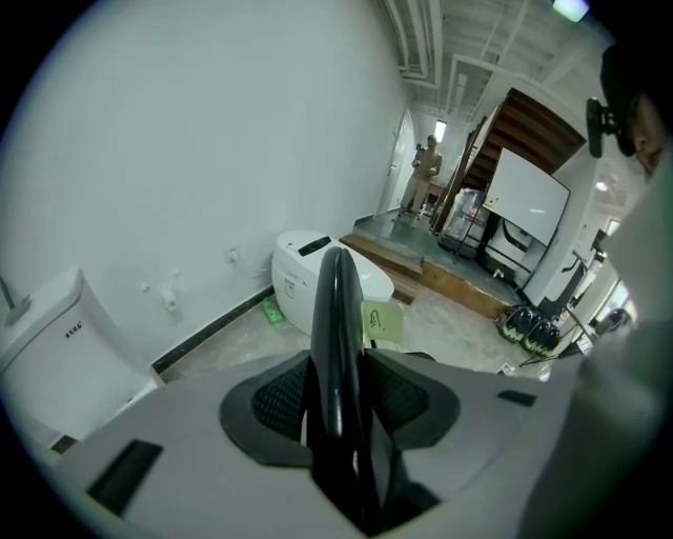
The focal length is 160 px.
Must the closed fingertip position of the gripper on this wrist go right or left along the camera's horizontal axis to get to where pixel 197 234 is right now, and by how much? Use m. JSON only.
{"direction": "left", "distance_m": 0.600}

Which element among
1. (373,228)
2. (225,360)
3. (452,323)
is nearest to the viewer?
(225,360)

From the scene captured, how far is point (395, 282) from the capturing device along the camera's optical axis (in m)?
1.547

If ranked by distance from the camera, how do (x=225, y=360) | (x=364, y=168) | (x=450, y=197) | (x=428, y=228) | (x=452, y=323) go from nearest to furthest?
(x=225, y=360) < (x=452, y=323) < (x=364, y=168) < (x=450, y=197) < (x=428, y=228)

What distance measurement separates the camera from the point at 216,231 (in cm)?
60.0

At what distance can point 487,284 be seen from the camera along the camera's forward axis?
163.0cm

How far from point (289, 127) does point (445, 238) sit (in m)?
2.732

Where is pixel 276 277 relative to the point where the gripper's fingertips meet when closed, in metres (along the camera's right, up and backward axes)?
(-0.355, 0.025, -0.729)

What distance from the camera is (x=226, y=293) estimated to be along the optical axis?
2.563 feet

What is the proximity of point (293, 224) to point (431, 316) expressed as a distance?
1466 mm

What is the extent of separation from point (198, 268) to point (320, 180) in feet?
3.208

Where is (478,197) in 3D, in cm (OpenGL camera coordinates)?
(219.4, 117.8, -187.3)

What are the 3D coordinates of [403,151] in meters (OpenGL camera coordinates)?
(1.320, 2.498, -2.669)

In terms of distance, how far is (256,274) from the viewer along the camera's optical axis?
0.939 metres

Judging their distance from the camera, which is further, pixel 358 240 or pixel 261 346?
pixel 358 240

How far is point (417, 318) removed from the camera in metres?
1.321

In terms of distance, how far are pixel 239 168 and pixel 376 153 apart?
184.7cm

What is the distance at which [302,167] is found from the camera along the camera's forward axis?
2.884 ft

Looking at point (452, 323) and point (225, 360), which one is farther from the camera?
point (452, 323)

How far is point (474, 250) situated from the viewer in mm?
2185

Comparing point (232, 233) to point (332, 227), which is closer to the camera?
point (232, 233)

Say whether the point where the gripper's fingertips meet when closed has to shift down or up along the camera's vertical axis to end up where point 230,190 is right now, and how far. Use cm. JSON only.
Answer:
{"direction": "up", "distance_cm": 41.7}

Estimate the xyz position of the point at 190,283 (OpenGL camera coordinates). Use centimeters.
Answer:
(-67.6, -5.2, -56.9)

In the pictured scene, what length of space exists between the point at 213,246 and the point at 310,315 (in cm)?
58.7

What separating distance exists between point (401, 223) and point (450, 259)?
4.658 ft

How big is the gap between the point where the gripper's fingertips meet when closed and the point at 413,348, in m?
1.200

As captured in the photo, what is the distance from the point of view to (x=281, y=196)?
851 millimetres
